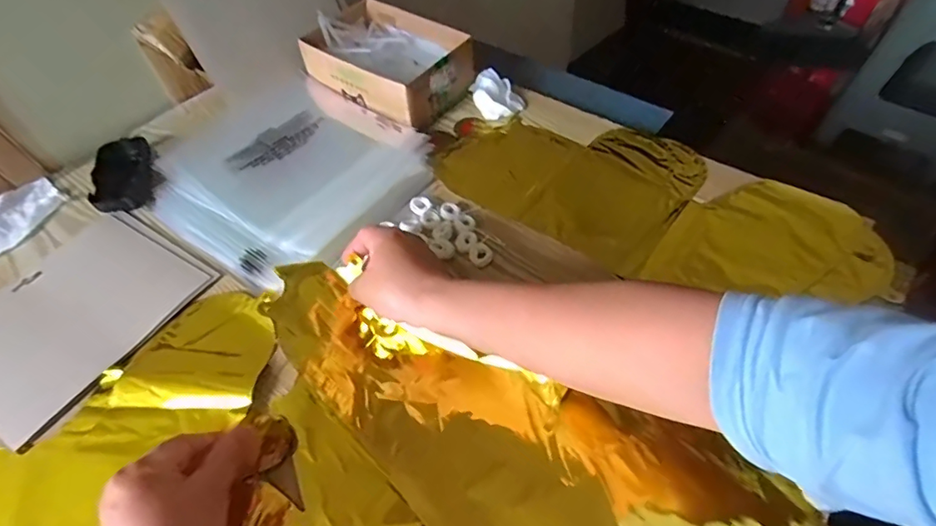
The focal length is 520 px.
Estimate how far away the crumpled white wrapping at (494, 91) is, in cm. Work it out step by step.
Endpoints: (479, 72), (511, 116)
True size ≈ 6.6 cm
Size in pixels = sqrt((511 - 479)^2 + (116 - 72)^2) = 54 px
Depth = focal length * true size / size in pixels = 520 * 6.6 / 54 = 63.6 cm
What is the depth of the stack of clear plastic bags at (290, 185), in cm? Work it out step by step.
Endpoints: (221, 266), (413, 136)
True size ≈ 25.3 cm
Size in pixels = sqrt((413 - 221)^2 + (266 - 136)^2) = 232 px
Depth = focal length * true size / size in pixels = 520 * 25.3 / 232 = 56.7 cm
